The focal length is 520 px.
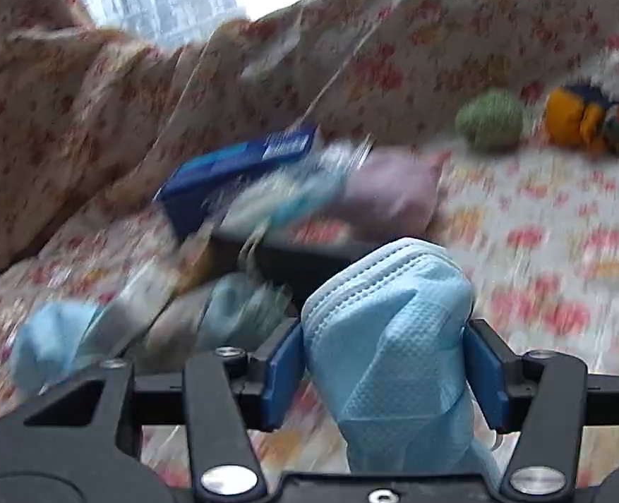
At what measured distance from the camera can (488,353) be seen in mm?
101

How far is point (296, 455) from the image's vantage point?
10.00 inches

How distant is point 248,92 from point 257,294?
0.382 meters

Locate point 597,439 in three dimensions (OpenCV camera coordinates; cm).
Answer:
(12.2, 8.6, 19.7)

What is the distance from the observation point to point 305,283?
29.1cm

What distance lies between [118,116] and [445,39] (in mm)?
433

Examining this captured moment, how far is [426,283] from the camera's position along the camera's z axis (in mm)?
113

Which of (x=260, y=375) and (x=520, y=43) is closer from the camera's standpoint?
(x=260, y=375)

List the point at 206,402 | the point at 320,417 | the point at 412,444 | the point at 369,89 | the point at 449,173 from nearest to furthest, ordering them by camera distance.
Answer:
the point at 206,402 < the point at 412,444 < the point at 320,417 < the point at 449,173 < the point at 369,89

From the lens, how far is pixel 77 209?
0.695 metres

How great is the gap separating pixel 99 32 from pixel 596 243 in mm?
677

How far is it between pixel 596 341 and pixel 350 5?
0.469 m

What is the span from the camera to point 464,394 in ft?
0.360

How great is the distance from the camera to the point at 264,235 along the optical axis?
32.1 centimetres

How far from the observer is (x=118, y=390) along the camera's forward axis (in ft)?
0.266

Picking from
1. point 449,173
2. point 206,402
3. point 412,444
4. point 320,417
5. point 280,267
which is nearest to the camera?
point 206,402

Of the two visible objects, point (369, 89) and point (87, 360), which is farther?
point (369, 89)

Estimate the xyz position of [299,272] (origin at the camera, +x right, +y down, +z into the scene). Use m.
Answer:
(-0.006, 0.012, 0.294)

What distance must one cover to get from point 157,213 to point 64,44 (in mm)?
284

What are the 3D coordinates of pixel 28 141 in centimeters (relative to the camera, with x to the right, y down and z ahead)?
(-40.9, -14.5, 67.3)

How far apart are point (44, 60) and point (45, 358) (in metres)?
0.495

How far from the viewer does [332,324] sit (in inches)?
4.52
